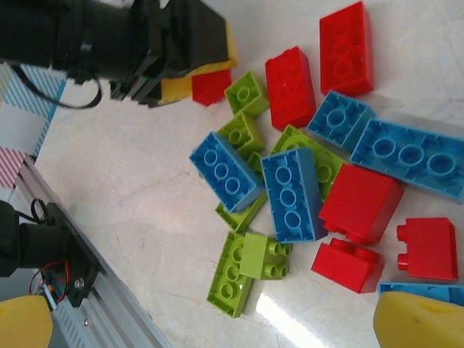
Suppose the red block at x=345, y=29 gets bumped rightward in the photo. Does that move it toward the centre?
No.
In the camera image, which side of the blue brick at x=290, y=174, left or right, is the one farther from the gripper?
Right.
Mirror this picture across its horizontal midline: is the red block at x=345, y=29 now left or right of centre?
Right.
